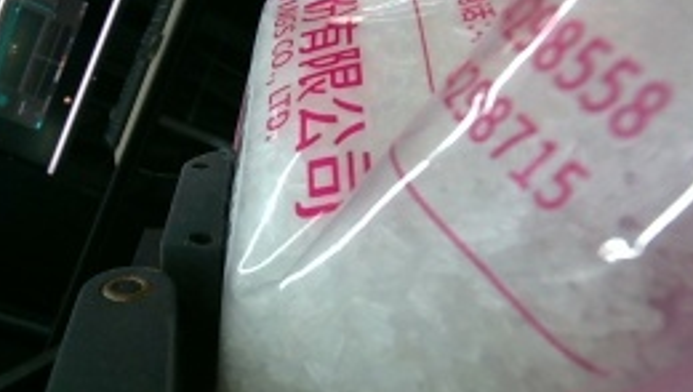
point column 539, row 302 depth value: 0.06 m.
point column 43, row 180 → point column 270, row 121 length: 1.53 m.
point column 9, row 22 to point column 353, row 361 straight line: 1.48 m.
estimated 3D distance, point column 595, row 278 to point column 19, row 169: 1.58 m.
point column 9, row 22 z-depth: 1.25 m.
